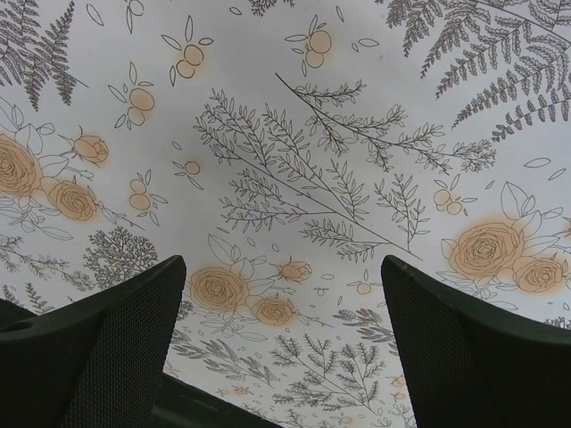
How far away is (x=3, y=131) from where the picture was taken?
19.4cm

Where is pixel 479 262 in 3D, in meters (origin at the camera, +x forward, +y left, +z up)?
(0.214, -0.119, -0.028)

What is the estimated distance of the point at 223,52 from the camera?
166 mm

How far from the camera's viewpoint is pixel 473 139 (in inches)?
7.02

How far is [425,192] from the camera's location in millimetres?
194

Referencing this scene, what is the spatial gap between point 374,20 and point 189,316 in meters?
0.218

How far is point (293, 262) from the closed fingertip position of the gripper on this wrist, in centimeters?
7.6

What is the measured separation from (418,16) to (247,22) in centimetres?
7.7

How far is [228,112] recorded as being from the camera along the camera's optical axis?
18.0cm

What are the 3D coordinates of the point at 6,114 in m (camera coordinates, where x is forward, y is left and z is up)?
(0.189, 0.152, 0.056)

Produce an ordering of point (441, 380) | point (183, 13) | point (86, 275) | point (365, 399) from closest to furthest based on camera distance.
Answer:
1. point (441, 380)
2. point (183, 13)
3. point (86, 275)
4. point (365, 399)

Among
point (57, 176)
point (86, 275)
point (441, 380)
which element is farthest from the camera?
point (86, 275)

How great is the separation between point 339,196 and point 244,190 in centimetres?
5.5

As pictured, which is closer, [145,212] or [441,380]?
[441,380]

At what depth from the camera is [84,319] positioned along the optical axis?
0.080 m

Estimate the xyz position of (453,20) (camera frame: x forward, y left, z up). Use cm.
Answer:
(15.4, -7.4, 8.7)

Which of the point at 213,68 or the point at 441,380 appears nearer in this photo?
the point at 441,380

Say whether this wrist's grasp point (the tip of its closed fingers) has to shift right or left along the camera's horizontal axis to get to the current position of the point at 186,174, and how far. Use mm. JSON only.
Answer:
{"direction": "left", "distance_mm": 55}

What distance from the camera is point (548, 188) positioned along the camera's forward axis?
188mm

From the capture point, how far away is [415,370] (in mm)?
110

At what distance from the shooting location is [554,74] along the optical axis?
0.529 ft

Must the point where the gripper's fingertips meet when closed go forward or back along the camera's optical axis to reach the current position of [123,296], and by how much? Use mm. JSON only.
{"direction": "back", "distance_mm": 53}

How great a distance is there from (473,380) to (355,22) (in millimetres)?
148

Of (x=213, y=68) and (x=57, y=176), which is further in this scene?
(x=57, y=176)

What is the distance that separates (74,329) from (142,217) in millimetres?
151

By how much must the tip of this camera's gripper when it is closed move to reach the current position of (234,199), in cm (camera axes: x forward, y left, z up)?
(5.5, 2.9, 3.0)

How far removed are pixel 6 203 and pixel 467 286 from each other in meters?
0.297
